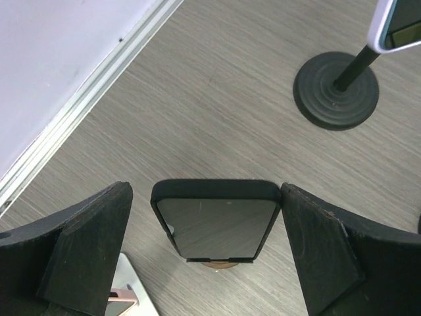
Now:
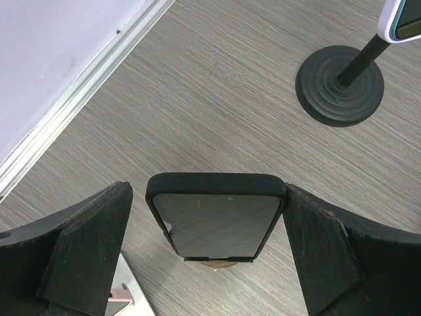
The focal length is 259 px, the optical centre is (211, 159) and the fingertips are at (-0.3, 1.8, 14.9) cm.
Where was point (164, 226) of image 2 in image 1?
[167, 229]
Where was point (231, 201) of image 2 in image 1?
[231, 205]
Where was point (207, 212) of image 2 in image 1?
[208, 215]
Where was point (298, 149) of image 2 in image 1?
[297, 152]
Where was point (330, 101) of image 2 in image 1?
[327, 105]
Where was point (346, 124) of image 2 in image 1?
[343, 127]
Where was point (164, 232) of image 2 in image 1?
[168, 235]
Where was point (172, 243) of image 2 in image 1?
[175, 245]
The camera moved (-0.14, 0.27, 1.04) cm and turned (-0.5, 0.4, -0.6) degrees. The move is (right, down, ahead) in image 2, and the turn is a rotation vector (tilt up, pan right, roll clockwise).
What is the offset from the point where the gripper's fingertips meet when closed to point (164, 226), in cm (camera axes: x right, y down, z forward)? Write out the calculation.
Match in image 1: (167, 229)
Lens distortion: small
With the camera's turn undone = (167, 229) rotated by (0.5, -0.4, 0.6) degrees = (165, 226)
Shift in x = 165 - 164 = 1 px, too small to triangulate
Depth: about 16.7 cm
Right of the camera = (x - centre x) * depth / focal length = (164 - 211) * 16.7 / 259 = -3.0 cm
Down from the camera = (y - centre y) * depth / focal length = (226 - 159) * 16.7 / 259 = 4.3 cm
From the fingertips = (right, down, depth) - fingertips = (-3.0, 4.3, 16.7) - (-0.3, 1.8, 14.9) = (-2.7, 2.5, 1.8) cm
Is that point where the fingertips would close? no
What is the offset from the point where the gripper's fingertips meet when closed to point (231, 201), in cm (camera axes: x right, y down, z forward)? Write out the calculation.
Match in image 1: (231, 205)
Lens distortion: small
With the camera's turn undone = (231, 205) rotated by (0.5, -0.4, 0.6) degrees = (229, 203)
Shift in x = 229 - 231 = -2 px, too small to triangulate
Depth: about 13.3 cm
Right of the camera = (x - centre x) * depth / focal length = (231 - 211) * 13.3 / 259 = 1.0 cm
Down from the camera = (y - centre y) * depth / focal length = (201 - 159) * 13.3 / 259 = 2.2 cm
From the fingertips = (right, down, depth) - fingertips = (1.0, 2.2, 13.3) - (-0.3, 1.8, 14.9) = (1.3, 0.4, -1.6) cm
Is that point where the fingertips would close? maybe
